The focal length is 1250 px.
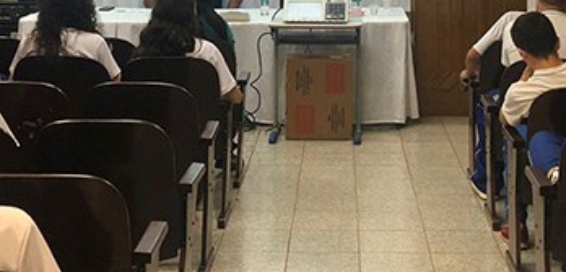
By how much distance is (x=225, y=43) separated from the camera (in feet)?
21.6

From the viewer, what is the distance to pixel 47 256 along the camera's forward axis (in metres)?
2.30

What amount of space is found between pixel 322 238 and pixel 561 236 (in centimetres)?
175

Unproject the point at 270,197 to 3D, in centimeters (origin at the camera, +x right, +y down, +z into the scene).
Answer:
(-6, 30, 613)

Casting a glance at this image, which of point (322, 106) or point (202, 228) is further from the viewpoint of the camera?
point (322, 106)

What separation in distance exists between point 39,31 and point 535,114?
7.24ft

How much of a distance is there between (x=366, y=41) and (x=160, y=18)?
8.26 feet

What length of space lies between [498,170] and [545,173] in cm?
164

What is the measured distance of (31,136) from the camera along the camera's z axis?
4.41m

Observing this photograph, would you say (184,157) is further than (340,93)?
No

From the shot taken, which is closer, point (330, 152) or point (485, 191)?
point (485, 191)

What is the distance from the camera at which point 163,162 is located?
3808 millimetres

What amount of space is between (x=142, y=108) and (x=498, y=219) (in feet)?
6.18

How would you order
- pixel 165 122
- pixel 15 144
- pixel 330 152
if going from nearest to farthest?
pixel 15 144 < pixel 165 122 < pixel 330 152

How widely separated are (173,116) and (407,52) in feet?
11.2

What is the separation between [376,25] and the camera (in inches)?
304

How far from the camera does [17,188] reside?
293 cm

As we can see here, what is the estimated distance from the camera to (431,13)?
313 inches

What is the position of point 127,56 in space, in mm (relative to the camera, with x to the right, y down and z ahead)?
(-741, -381, 5994)

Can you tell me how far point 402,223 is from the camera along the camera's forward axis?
5.61 metres

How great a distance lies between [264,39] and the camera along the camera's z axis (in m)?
7.92

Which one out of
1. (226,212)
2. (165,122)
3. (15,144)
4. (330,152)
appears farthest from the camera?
(330,152)

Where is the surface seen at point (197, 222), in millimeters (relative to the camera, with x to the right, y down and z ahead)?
(-368, 372, 5438)
